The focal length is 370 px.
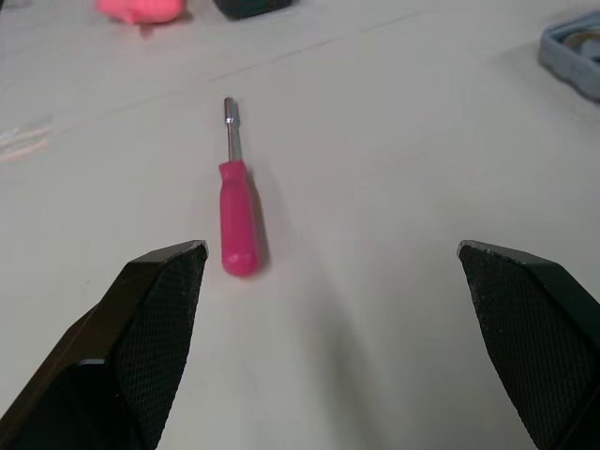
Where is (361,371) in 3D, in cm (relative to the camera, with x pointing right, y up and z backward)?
(2.8, -7.0, -17.1)

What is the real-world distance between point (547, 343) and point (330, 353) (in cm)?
12.4

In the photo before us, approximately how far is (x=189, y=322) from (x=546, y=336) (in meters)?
0.07

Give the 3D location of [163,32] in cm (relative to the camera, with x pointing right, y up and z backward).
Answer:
(-16.9, 23.5, -44.4)

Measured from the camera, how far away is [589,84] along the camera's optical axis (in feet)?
0.84

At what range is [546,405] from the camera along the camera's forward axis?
2.60 inches

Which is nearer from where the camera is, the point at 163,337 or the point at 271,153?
the point at 163,337

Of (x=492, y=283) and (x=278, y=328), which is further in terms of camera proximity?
(x=278, y=328)

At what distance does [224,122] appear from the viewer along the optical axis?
0.31 metres

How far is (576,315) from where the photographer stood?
2.40 inches

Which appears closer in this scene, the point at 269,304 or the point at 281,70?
the point at 269,304

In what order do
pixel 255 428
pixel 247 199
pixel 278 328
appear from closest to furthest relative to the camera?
pixel 255 428 < pixel 278 328 < pixel 247 199

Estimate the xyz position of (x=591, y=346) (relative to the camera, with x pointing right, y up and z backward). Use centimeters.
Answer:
(4.6, -1.9, -5.7)

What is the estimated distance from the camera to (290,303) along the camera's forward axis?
0.20 meters

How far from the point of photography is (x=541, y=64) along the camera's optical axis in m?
0.30

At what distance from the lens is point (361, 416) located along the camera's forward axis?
0.16m

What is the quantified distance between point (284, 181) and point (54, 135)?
0.808ft

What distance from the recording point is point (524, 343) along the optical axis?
0.240ft

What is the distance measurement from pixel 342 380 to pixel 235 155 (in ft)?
0.58

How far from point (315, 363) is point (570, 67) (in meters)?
0.28

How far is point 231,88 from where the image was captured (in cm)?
34.1

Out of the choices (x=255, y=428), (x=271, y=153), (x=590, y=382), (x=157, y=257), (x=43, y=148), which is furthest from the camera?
(x=43, y=148)
